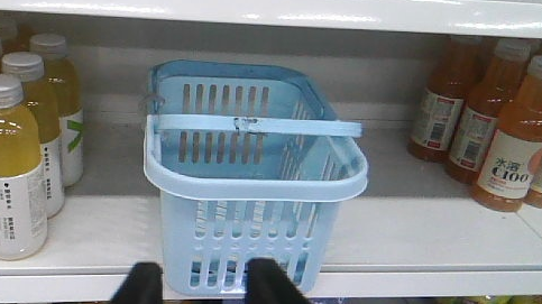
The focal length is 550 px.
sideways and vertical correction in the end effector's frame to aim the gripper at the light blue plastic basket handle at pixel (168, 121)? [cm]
The in-plane displacement from the gripper axis to the light blue plastic basket handle at pixel (168, 121) amounts to 2.3 centimetres to the left and 6.6 centimetres down.

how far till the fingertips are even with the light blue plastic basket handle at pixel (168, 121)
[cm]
Ignoring sideways offset, the light blue plastic basket handle at pixel (168, 121) is ahead of the fingertips along the gripper's axis by 33.5 centimetres.

